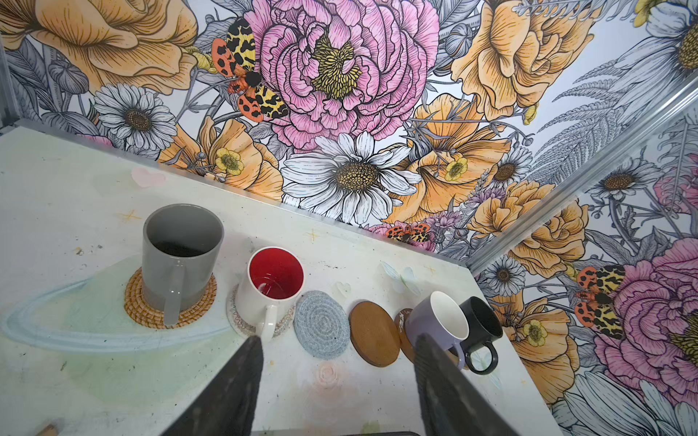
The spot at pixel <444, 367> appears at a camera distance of 0.076m.
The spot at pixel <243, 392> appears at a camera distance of 0.077m.
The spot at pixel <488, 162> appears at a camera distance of 0.623m.
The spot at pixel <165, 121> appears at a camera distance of 0.471m.
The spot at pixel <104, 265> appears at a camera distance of 0.329m.
